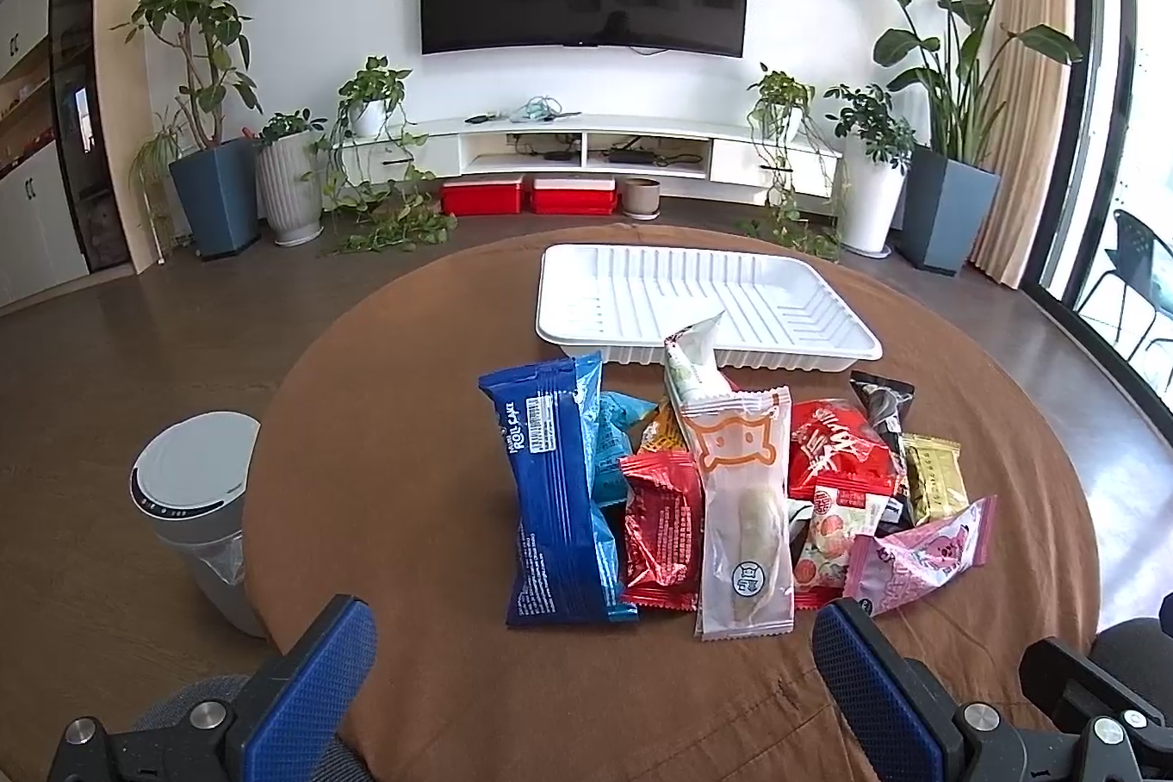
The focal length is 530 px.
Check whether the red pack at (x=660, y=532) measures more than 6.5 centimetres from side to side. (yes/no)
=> no
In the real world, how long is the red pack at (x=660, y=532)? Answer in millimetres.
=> 76 millimetres
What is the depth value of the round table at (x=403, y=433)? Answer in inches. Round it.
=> 13 inches
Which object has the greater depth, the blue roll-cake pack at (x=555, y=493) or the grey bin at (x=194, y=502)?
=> the grey bin
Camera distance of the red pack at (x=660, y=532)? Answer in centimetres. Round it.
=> 25 centimetres
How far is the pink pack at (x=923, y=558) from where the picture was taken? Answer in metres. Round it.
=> 0.24 metres
